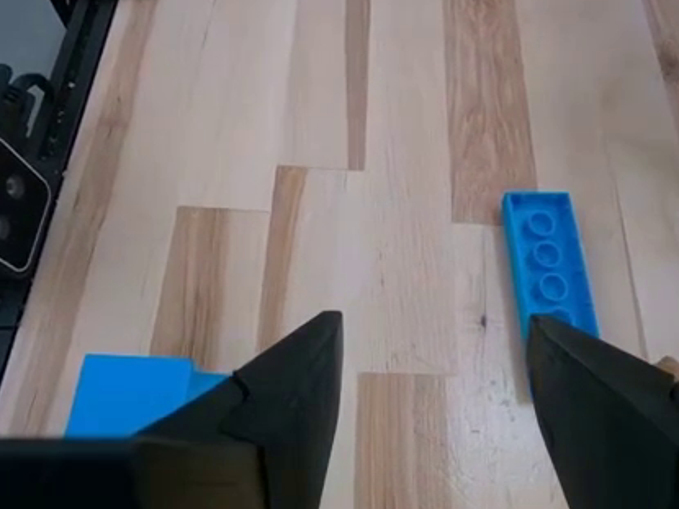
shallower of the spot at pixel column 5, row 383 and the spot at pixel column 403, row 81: the spot at pixel column 5, row 383
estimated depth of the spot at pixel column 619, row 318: 24.0 cm
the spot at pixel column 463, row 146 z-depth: 27.6 cm
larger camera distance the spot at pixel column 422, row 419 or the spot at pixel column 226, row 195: the spot at pixel column 226, row 195
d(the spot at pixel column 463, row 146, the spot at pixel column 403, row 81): 5.2 cm
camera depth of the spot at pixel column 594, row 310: 24.2 cm
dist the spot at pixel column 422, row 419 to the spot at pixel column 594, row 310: 9.8 cm
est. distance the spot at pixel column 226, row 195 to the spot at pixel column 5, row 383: 11.9 cm
